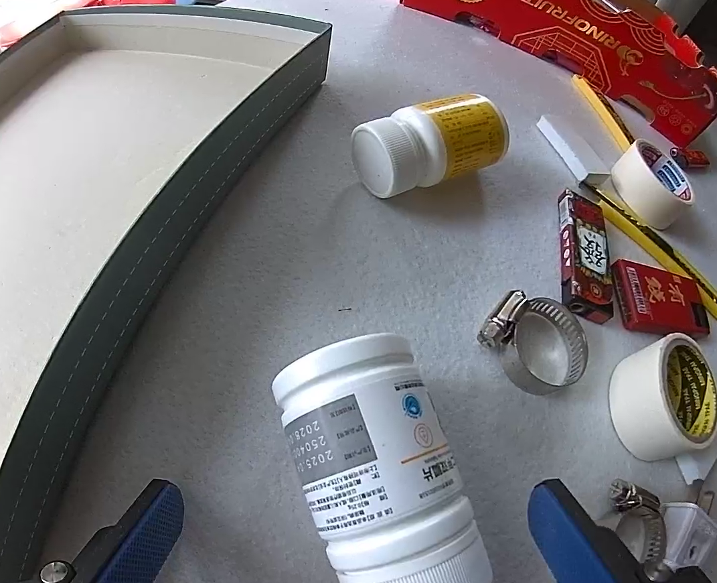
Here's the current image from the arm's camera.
The depth of the smaller yellow-label bottle located at (432, 140) is 14.8 cm.
The surface at (402, 305) lies at roughly 14.6 cm from the camera.
The surface at (514, 88) is at a depth of 24.5 cm.
Of the surface at (371, 429) and the surface at (156, 206), the one sitting further away is the surface at (156, 206).
The large white bottle located at (379, 479) appears at a camera distance of 8.1 cm.
The camera's distance to the surface at (183, 571) comes out to 9.2 cm.
The surface at (371, 429) and the smaller yellow-label bottle located at (432, 140) are 11.1 cm apart.
